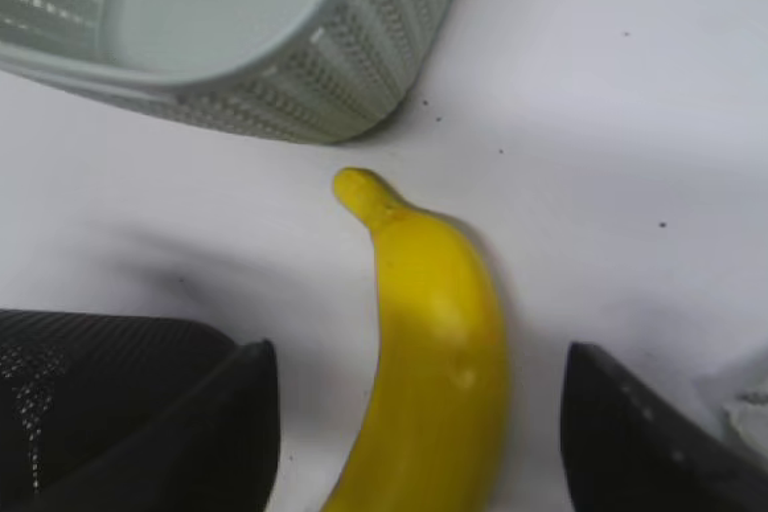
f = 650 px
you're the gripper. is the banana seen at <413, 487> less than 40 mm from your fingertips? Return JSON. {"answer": false}
